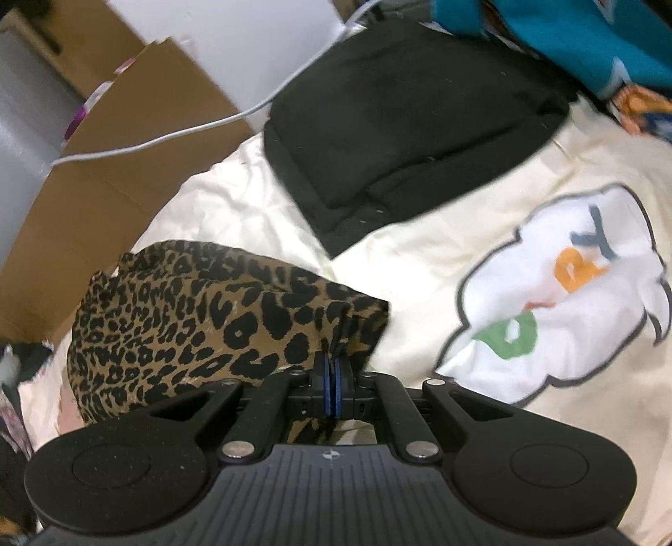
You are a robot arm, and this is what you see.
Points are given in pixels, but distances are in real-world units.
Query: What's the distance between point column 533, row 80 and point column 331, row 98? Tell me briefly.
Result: 187 mm
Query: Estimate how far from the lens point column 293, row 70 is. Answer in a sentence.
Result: The camera is 366 mm from point column 293, row 70.
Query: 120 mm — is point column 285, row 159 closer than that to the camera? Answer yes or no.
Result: No
